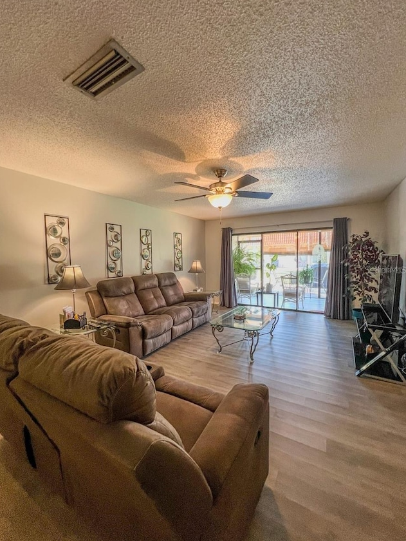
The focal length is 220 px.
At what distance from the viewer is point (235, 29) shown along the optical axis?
3.51ft

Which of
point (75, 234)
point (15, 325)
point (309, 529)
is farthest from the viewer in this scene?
point (75, 234)

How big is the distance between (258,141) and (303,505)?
271 centimetres

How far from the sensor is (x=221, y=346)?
139 inches

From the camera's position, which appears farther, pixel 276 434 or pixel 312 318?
pixel 312 318

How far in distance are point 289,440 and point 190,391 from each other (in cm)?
93

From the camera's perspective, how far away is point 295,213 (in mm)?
5476

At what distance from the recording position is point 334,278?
4985 millimetres

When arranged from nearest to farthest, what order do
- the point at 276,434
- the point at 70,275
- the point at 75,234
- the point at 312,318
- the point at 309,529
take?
the point at 309,529, the point at 276,434, the point at 70,275, the point at 75,234, the point at 312,318

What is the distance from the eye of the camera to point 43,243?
309 cm

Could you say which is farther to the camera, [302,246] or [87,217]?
[302,246]

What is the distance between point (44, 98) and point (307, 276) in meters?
5.76

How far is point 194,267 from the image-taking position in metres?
5.57

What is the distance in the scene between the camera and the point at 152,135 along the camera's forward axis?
200 centimetres

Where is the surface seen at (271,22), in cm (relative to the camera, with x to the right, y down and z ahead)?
(32, -115, 103)

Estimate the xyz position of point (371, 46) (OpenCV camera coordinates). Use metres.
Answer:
(0.87, -1.16, 1.16)

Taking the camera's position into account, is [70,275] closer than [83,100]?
No

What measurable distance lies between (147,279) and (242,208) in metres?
2.63

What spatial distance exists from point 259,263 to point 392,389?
13.6ft

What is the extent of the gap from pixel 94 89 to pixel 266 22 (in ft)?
3.49

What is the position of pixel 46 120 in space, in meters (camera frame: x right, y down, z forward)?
(-1.23, -1.18, 1.76)

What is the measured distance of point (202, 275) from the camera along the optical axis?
677 centimetres

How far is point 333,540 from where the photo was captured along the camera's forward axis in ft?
3.72
